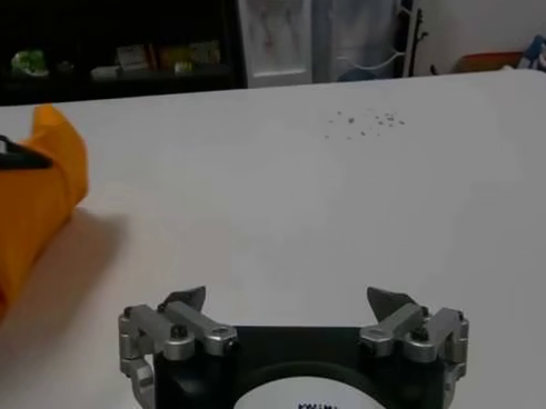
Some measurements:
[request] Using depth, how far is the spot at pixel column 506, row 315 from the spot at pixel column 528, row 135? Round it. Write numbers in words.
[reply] Twelve inches.
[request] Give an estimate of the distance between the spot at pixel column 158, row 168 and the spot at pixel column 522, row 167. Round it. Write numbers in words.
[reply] Seventeen inches.
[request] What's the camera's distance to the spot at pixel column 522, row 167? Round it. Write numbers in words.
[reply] Sixteen inches.
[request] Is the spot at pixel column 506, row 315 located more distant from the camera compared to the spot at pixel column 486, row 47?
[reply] Nope.
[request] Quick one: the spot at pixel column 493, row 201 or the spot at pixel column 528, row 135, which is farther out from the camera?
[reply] The spot at pixel column 528, row 135.
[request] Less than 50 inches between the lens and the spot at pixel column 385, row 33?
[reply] Nope.
